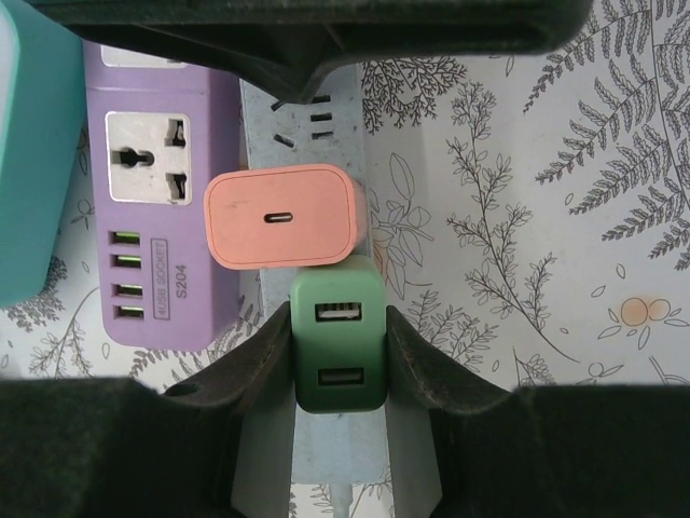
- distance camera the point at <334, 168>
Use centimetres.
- The depth is 11 cm.
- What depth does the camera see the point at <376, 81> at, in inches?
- I'd estimate 7 in.
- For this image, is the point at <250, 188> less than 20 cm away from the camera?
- Yes
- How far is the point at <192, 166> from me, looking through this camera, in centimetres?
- Roughly 16 cm from the viewpoint.
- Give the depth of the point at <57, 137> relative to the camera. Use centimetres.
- That's 17 cm.
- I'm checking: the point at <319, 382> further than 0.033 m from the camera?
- Yes
